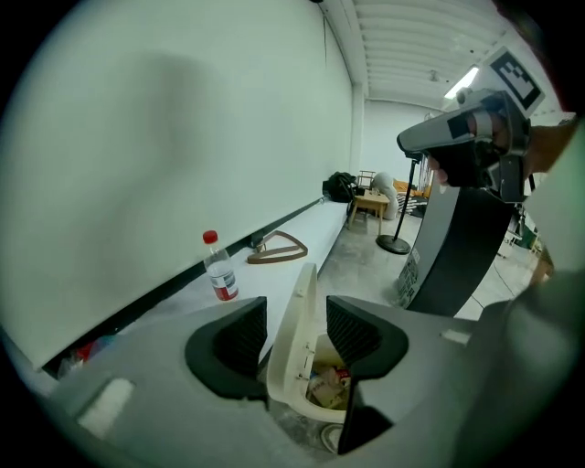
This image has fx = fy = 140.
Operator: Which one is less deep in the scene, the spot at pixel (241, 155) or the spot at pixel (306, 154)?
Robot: The spot at pixel (241, 155)
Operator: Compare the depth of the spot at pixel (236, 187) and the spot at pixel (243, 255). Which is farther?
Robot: The spot at pixel (243, 255)
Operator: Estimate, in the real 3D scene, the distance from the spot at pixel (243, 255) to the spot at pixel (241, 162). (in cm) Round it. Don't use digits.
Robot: Thirty-eight centimetres
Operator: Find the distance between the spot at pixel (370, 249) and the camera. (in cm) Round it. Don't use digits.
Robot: One hundred thirty-eight centimetres
